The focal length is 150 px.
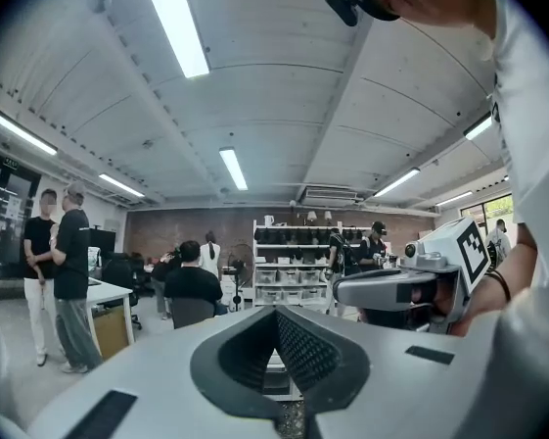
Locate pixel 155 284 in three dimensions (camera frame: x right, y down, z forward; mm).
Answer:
(-2204, 1157, 2115)

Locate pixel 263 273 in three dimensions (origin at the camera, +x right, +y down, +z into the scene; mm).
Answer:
(-241, 1219, 3172)

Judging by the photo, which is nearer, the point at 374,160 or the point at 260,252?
the point at 374,160

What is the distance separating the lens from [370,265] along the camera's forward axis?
78.58 inches

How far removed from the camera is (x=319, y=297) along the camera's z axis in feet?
9.942

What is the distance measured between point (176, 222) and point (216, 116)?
135.86 inches

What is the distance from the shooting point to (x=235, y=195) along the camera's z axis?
4.123 meters

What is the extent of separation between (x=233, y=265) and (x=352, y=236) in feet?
9.299

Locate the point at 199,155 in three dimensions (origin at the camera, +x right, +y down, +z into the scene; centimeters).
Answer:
(-137.5, -120.7, 247.6)

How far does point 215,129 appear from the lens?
1.937 m

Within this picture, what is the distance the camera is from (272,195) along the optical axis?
4.139 m

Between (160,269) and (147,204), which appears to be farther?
(147,204)

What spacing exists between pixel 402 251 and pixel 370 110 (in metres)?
4.146

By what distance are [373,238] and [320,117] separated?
77.44 inches

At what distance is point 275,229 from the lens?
3.416 meters

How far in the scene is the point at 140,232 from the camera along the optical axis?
12.570 feet

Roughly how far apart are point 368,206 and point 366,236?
3.705 feet

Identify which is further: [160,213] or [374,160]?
[160,213]

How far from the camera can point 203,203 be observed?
13.306 feet

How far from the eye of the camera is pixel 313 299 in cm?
300.4

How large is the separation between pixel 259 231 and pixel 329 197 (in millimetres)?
1856
